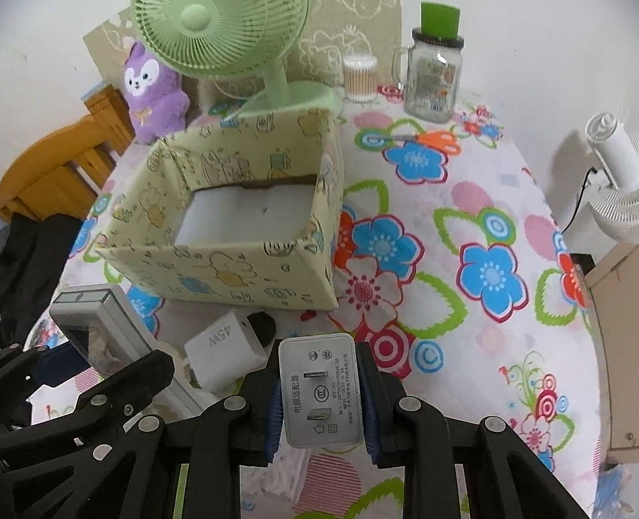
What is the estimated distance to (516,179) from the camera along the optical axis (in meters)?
0.300

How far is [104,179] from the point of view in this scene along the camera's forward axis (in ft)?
1.933

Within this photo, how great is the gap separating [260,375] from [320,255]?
9.5 centimetres

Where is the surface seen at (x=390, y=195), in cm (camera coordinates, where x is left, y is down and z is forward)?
(-7.7, -7.1, 30.0)

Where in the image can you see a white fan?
(632, 184)

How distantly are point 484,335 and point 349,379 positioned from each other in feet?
0.603

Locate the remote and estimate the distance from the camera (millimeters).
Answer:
[107, 327], 89 millimeters

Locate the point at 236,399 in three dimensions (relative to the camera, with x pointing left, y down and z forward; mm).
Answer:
(25, 42, 76)

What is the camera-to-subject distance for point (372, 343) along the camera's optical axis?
0.223 meters

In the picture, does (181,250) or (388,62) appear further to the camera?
(388,62)

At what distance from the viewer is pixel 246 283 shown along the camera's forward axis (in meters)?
0.197

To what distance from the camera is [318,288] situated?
0.631ft

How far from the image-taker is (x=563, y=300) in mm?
212

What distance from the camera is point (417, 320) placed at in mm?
227

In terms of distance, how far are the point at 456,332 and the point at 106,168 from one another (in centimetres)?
81.8

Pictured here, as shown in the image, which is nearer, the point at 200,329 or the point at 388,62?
the point at 200,329

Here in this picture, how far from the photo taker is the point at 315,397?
86 millimetres

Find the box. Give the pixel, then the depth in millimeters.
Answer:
[232,272], 182 millimeters

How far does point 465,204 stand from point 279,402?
290mm

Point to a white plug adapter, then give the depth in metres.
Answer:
(320,389), 0.087 metres

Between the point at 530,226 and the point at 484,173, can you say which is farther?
the point at 484,173
